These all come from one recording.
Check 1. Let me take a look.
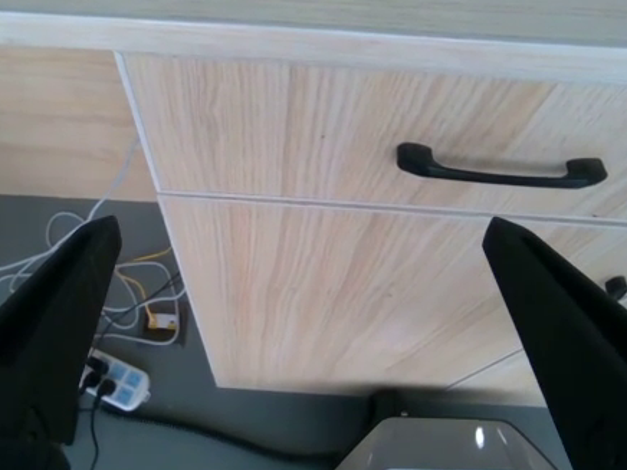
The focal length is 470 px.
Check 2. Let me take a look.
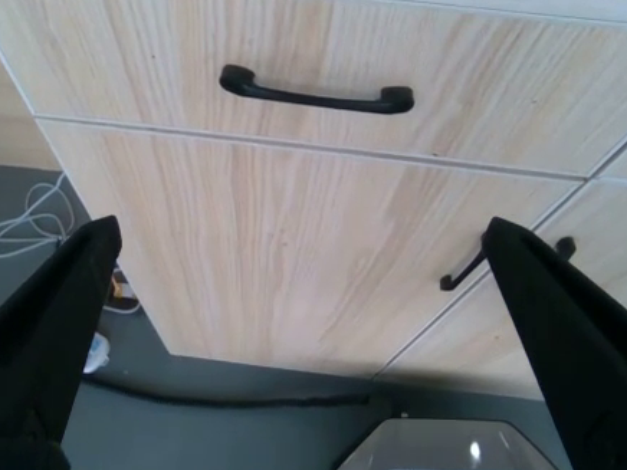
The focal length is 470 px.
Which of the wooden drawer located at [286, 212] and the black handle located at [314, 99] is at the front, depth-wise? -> the black handle
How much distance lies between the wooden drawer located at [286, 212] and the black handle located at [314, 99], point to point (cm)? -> about 16.6 centimeters
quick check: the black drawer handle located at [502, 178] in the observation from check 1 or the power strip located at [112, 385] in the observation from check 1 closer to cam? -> the black drawer handle
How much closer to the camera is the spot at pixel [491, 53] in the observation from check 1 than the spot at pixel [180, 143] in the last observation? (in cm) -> 15.0 centimeters
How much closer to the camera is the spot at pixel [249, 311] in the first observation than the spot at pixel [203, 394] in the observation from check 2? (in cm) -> 44.1 centimeters
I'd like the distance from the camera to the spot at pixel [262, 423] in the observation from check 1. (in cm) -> about 97.9 centimeters
